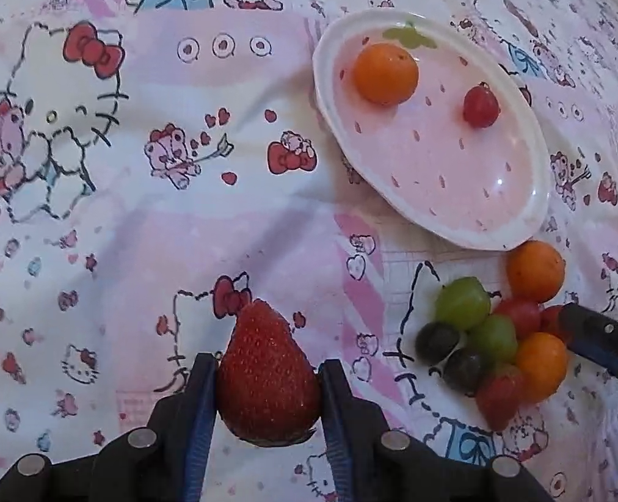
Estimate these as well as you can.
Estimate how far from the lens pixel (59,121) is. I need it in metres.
About 0.170 m.

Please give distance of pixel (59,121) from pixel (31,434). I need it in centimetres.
About 16.8 cm.

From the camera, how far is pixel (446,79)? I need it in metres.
About 0.276 m.

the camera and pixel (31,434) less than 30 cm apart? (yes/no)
Yes.

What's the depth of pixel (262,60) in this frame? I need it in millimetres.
About 213 mm.

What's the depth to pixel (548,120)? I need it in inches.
About 11.0 in.

